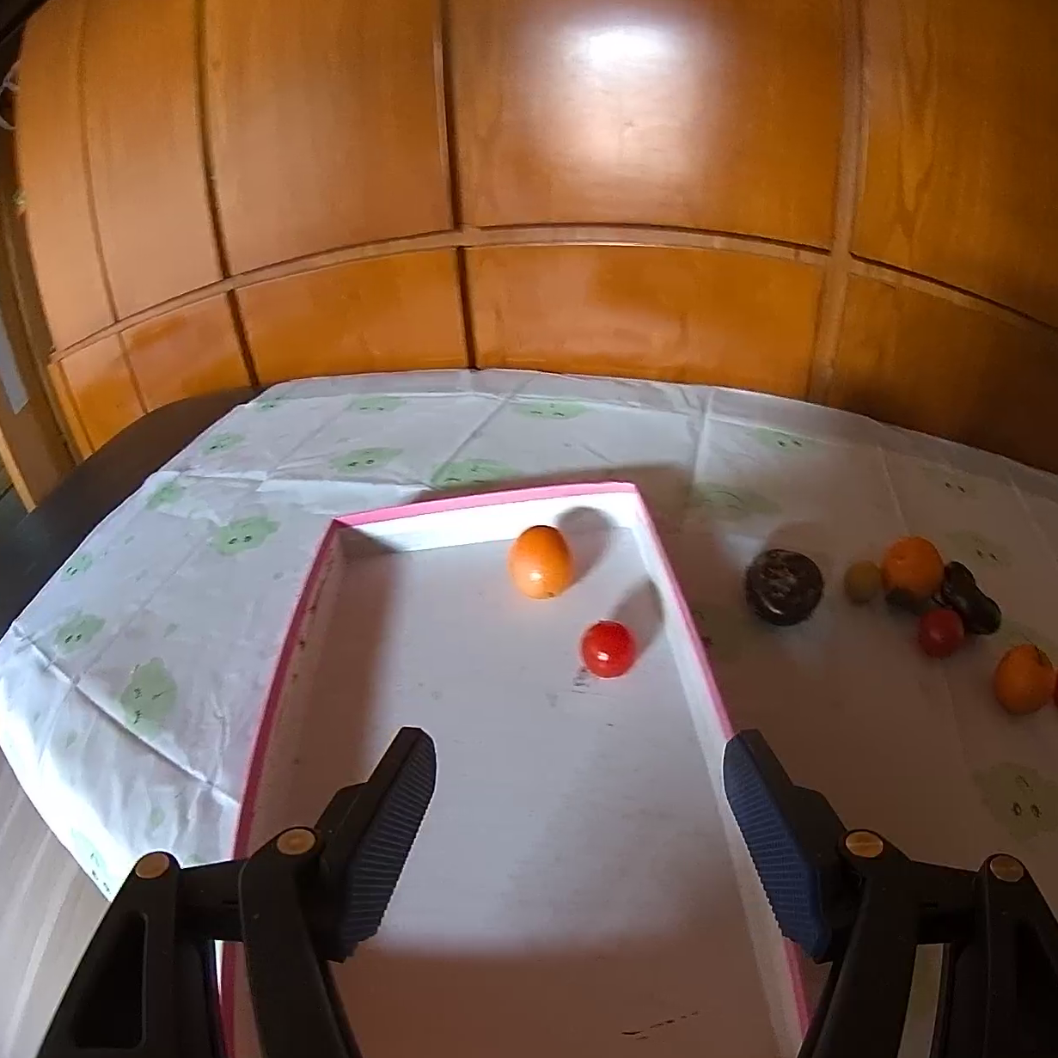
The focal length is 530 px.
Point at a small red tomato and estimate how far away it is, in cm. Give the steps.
Position in the image: (608, 645)
Endpoints: (608, 620), (608, 677)
Apparent size = 677 - 620 = 57 px
Physical size: about 2.5 cm
Depth = focal length * physical size / apparent size = 530 * 2.5 / 57 = 23.2 cm
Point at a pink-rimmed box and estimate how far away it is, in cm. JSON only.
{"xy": [579, 944], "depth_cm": 15.5}
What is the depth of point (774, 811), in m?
0.082
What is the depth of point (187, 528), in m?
0.358
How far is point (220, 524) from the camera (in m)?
0.356
